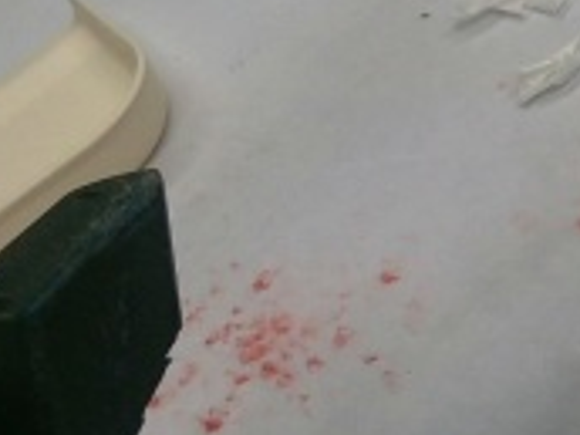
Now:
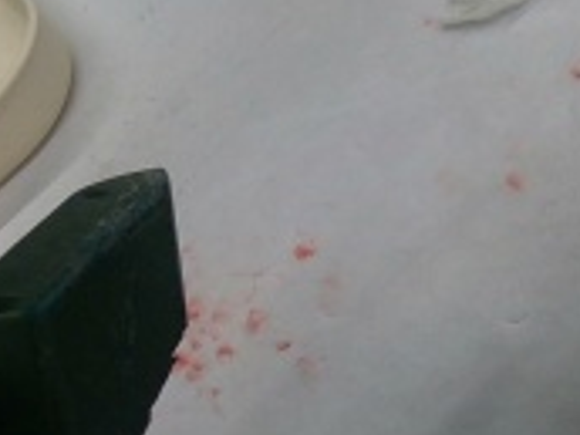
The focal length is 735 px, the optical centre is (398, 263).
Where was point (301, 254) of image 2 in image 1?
[386, 280]
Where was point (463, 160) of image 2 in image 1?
[537, 204]
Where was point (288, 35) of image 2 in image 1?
[371, 90]
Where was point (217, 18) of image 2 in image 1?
[305, 72]
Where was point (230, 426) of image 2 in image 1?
[320, 428]
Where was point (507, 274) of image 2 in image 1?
[579, 303]
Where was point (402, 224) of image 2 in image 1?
[481, 256]
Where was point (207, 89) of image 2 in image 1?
[295, 133]
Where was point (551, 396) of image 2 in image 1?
out of view
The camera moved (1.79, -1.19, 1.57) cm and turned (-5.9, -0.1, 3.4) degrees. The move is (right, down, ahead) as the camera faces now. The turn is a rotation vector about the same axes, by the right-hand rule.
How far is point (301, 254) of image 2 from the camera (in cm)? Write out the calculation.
Match in image 1: (386, 280)
Lens distortion: small
With the camera's turn undone = (386, 280) rotated by (5.9, 0.1, -3.4) degrees = (386, 205)
Parallax in x = 386 - 301 = 85 px
Pixels from centre = 386 - 398 = -12 px
Depth = (focal length · move right - pixels from centre · move ahead) / parallax = (735 · 1.79 - (-12) · 1.57) / 85 = (1315.65 - (-18.84)) / 85 = 1334.49 / 85 = 15.7 cm
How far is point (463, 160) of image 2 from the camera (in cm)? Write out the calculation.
Match in image 1: (537, 204)
Lens distortion: small
With the camera's turn undone = (537, 204) rotated by (5.9, 0.1, -3.4) degrees = (534, 119)
Parallax in x = 534 - 463 = 71 px
Pixels from centre = 534 - 398 = 136 px
Depth = (focal length · move right - pixels from centre · move ahead) / parallax = (735 · 1.79 - 136 · 1.57) / 71 = (1315.65 - 213.52) / 71 = 1102.13 / 71 = 15.5 cm
